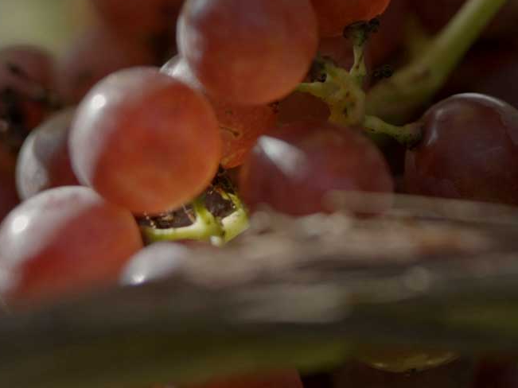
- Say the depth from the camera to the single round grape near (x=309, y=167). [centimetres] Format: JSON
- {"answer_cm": 16.8}
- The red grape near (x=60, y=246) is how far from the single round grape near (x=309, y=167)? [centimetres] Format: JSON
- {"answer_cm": 2.7}
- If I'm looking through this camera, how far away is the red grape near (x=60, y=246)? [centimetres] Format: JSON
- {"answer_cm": 17.2}
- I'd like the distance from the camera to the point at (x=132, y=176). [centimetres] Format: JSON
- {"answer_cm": 17.4}
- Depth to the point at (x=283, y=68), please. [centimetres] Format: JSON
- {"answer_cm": 17.3}
